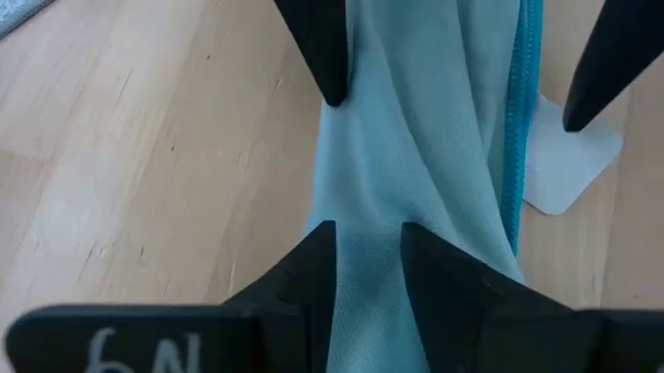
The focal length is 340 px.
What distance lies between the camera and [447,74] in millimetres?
124

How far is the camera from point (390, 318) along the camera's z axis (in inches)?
4.43

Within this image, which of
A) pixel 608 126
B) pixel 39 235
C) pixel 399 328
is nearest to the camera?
pixel 399 328

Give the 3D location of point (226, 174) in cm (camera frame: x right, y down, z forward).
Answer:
(-4.6, -0.6, 15.2)

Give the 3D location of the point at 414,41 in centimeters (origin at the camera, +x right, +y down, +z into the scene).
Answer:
(3.3, -5.6, 13.0)

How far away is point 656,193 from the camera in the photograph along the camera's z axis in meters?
0.125

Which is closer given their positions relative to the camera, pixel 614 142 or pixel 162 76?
pixel 614 142

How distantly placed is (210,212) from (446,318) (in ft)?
0.360

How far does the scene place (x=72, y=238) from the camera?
0.156m

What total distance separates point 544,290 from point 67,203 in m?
0.210

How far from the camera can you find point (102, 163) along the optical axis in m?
0.162

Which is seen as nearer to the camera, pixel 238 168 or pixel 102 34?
pixel 238 168

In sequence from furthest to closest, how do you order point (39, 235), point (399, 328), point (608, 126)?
point (39, 235), point (608, 126), point (399, 328)

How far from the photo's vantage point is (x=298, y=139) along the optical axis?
0.150 meters

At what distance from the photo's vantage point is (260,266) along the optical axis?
0.462 feet

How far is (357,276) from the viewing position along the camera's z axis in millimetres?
116

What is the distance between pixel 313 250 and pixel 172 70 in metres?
0.134

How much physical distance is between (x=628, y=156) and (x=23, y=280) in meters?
0.265

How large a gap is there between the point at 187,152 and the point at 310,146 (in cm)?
5.9

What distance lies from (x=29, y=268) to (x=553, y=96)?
243mm

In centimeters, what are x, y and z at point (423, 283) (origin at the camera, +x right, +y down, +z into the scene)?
(2.4, 2.4, 8.6)

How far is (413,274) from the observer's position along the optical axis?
0.094 metres

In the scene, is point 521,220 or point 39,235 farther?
point 39,235
